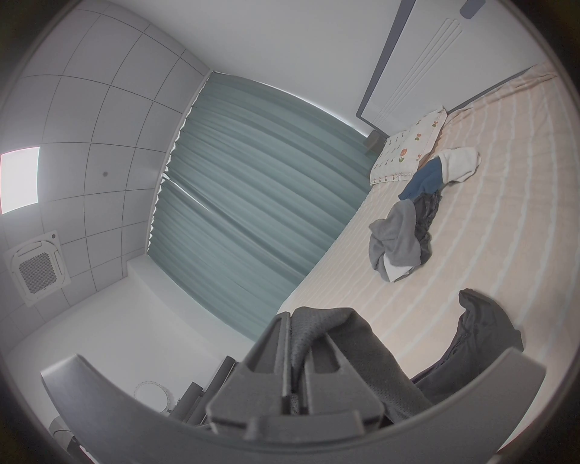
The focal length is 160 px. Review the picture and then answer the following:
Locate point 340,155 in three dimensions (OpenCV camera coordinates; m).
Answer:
(0.538, -0.805, 1.486)

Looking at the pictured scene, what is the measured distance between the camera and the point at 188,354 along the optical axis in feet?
5.81

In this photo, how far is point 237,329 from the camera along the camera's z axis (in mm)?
2359

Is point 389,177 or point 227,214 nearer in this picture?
point 389,177

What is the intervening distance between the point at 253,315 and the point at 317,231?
1.62 meters

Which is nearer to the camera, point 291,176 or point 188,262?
point 291,176

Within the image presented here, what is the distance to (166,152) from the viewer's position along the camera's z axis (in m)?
1.79

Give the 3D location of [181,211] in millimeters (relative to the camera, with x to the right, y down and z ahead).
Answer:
(-1600, -302, 2019)

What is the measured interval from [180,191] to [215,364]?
271.4cm

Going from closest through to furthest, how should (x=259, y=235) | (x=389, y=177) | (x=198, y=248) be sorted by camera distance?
1. (x=389, y=177)
2. (x=259, y=235)
3. (x=198, y=248)

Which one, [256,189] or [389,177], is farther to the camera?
[256,189]

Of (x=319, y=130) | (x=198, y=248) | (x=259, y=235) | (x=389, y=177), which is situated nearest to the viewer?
(x=389, y=177)

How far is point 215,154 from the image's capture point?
1.72 m

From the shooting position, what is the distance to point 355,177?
151.0cm

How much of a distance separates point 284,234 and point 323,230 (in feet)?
1.45

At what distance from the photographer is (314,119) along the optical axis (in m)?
1.44

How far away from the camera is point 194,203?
76.27 inches

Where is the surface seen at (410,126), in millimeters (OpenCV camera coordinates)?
(805, -702, 748)

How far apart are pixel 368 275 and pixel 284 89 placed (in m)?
1.95

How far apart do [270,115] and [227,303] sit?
105.23 inches

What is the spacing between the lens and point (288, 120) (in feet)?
4.88

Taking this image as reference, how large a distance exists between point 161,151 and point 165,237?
1369 millimetres

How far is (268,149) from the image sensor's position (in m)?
1.60
